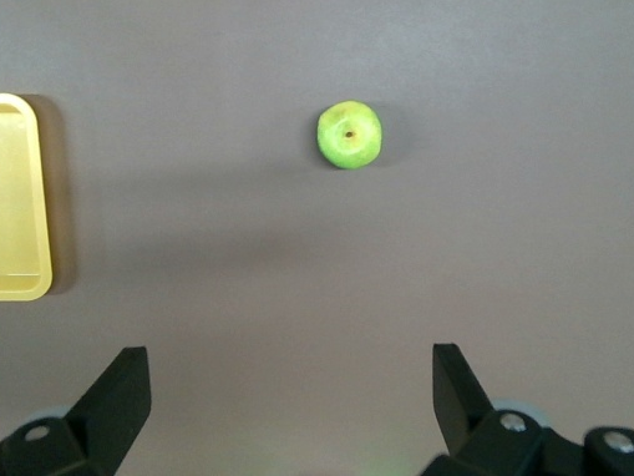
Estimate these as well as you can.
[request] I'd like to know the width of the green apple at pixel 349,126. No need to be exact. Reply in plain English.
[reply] Approximately 71 mm.
